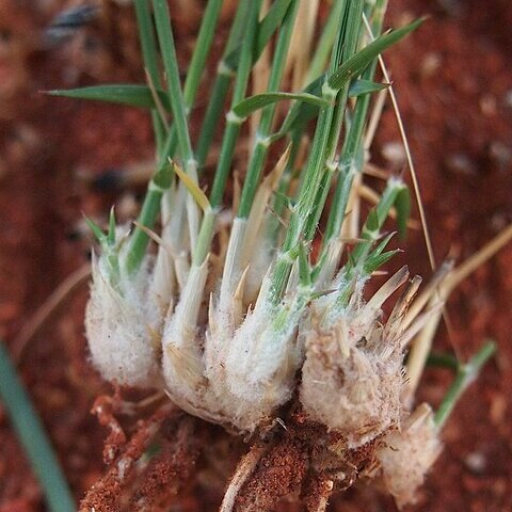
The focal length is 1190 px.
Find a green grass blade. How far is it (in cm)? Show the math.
Position in the image: (116, 95)
Endpoints: (48, 91), (168, 98)
Apparent span = √((168 − 48)² + (98 − 91)²) = 120 px
Real span ≈ 1.5 cm
Distance = focal length × real span ÷ apparent span = 1190 × 1.5 ÷ 120 = 14.9 cm
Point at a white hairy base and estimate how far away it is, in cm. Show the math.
Position in the image: (122, 328)
Endpoints: (104, 256), (132, 385)
Apparent span = √((132 − 104)² + (385 − 256)²) = 132 px
Real span ≈ 1.6 cm
Distance = focal length × real span ÷ apparent span = 1190 × 1.6 ÷ 132 = 14.4 cm
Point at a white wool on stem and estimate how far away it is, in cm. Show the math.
Position in the image: (353, 368)
Endpoints: (351, 447), (355, 283)
Apparent span = √((355 − 351)² + (447 − 283)²) = 164 px
Real span ≈ 1.8 cm
Distance = focal length × real span ÷ apparent span = 1190 × 1.8 ÷ 164 = 13.1 cm
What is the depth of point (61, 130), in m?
0.201
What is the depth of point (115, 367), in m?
0.146
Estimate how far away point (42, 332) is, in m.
0.187
